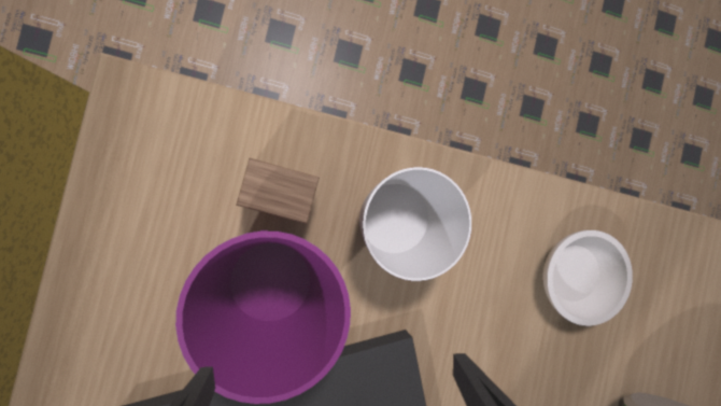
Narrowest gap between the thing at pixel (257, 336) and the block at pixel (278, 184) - 1 centimetre
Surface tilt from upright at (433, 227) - 12°
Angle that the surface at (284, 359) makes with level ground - 80°
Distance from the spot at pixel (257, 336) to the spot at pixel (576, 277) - 25 centimetres
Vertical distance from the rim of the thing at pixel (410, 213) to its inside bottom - 5 centimetres
